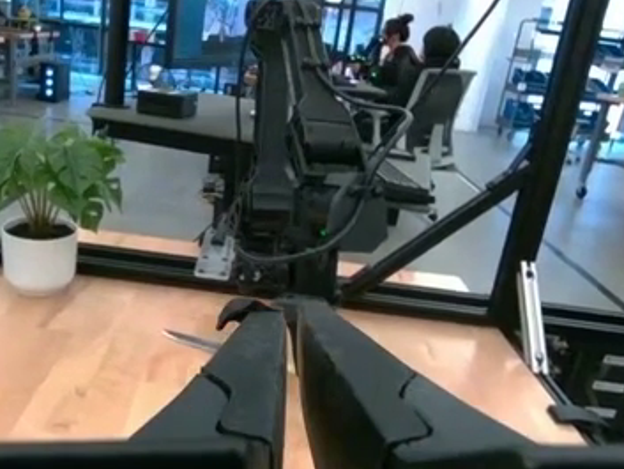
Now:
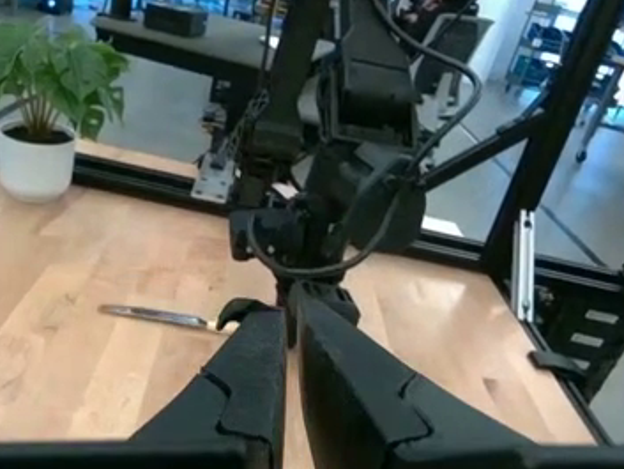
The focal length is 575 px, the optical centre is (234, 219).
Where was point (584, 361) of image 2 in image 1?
[609, 410]
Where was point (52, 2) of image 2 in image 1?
[49, 91]
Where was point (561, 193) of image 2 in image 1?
[567, 231]
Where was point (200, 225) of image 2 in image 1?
[205, 304]
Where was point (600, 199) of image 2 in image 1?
[607, 233]
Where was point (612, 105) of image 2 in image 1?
[605, 139]
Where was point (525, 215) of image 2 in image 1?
[526, 265]
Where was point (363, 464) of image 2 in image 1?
on the gripper
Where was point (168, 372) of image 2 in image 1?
hidden
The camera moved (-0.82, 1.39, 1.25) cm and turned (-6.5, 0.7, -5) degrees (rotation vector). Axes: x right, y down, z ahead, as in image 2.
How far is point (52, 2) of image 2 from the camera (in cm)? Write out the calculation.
In image 1: (49, 91)
Lens distortion: small
Without the rotation = (49, 91) rotated by (6.5, -0.7, 5) degrees = (50, 3)
Disparity in x = 50 - 52 = -2 px, too small to triangulate
Estimated depth ≈ 517.6 cm
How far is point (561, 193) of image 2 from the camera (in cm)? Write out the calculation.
In image 1: (567, 231)
Lens distortion: small
Without the rotation = (567, 231) rotated by (6.5, -0.7, 5) degrees = (559, 194)
Disparity in x = 559 - 561 = -2 px, too small to triangulate
Estimated depth ≈ 397.3 cm
